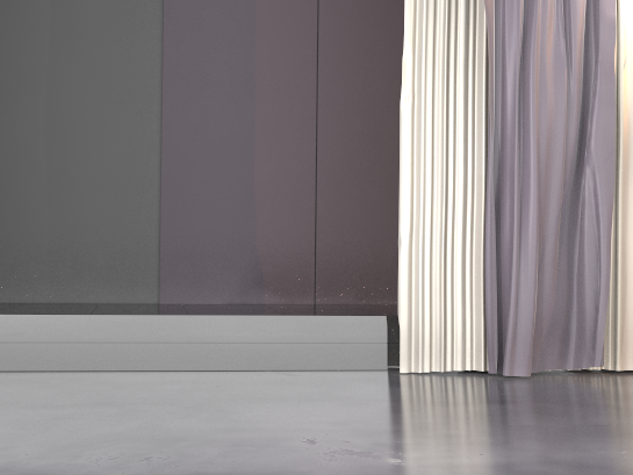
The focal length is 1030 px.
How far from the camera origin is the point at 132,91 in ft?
21.2

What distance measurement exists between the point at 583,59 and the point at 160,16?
263 centimetres

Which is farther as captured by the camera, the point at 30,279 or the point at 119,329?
the point at 30,279

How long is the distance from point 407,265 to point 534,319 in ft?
2.37

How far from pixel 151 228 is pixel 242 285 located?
680 millimetres

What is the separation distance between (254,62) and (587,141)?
7.10ft

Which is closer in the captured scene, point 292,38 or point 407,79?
point 407,79

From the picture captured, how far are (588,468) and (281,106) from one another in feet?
12.7

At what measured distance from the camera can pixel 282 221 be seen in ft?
21.7

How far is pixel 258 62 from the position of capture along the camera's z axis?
658cm

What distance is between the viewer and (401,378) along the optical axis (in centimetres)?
536

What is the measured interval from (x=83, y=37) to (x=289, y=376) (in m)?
2.63

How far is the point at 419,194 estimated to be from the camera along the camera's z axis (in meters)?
5.56

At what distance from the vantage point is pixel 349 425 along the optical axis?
3909mm

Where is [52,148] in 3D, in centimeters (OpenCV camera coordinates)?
(-166, -56, 639)

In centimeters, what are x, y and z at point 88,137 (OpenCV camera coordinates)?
(-144, -63, 642)

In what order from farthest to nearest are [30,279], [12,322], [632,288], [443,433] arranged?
[30,279]
[632,288]
[12,322]
[443,433]

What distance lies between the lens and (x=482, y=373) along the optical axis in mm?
5616

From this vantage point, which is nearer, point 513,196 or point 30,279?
point 513,196

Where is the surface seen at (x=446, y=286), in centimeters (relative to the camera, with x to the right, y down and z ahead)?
(70, 26, 558)

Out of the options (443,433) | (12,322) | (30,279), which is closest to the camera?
(443,433)

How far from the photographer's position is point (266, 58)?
659 centimetres

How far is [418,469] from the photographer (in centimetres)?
316
